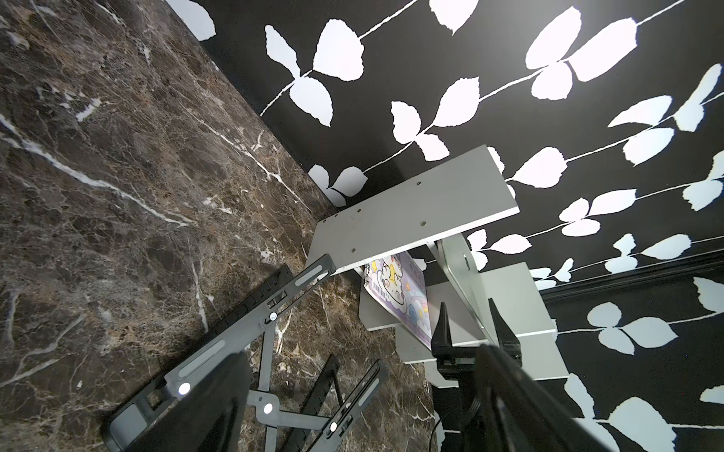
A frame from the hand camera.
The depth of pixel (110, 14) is 0.332m.
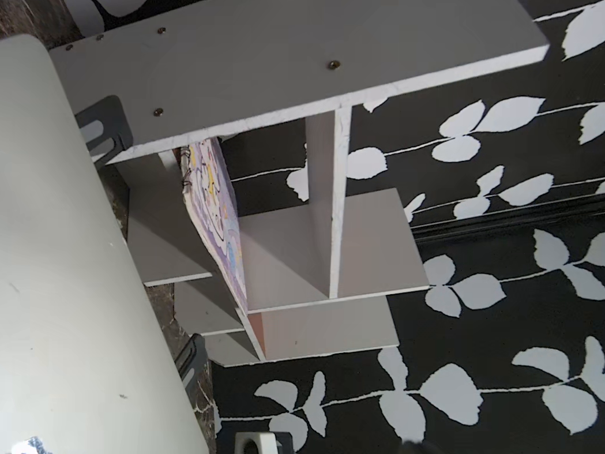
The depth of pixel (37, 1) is 0.328m.
